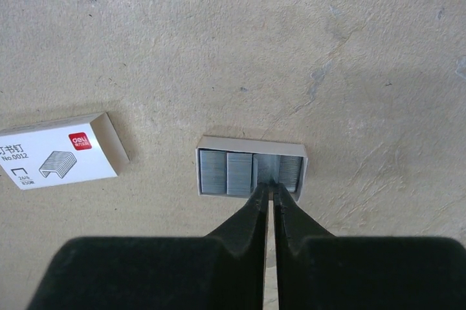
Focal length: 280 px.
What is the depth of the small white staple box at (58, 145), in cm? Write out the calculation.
True span ≈ 3.3 cm
Edge pixels: (55, 120), (65, 183)
Apparent span = √((65 − 55)² + (183 − 120)²) = 64 px
Depth = focal length × true span ÷ apparent span = 280 × 3.3 ÷ 64 = 14.4 cm
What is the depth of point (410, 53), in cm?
12.8
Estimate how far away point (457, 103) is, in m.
0.140
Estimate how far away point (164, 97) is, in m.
0.137
